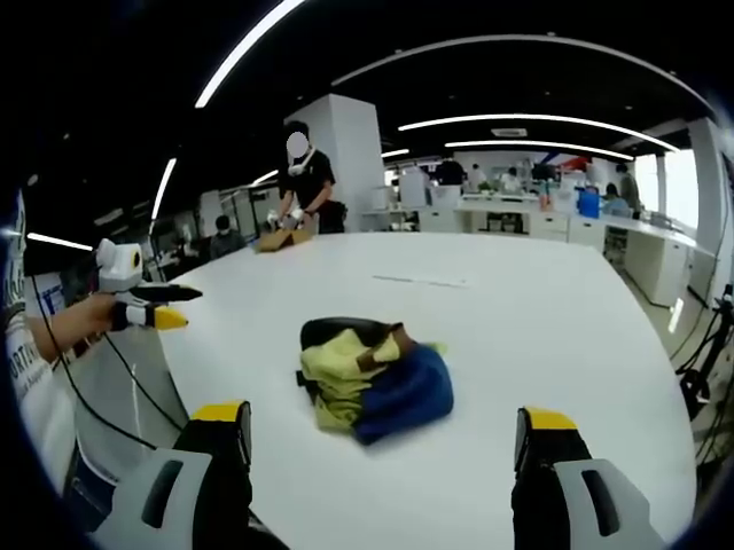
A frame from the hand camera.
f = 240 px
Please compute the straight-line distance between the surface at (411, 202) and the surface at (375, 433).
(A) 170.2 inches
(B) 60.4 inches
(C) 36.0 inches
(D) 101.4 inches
D

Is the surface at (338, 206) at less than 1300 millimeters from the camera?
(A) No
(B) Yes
A

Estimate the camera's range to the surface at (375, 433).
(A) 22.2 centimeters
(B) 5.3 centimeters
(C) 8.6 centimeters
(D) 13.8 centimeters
A

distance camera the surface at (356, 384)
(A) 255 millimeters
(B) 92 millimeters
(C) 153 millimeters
A

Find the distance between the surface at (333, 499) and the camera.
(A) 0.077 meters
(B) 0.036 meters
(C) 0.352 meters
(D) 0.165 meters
D

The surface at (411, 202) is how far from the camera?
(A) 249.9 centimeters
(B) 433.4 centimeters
A

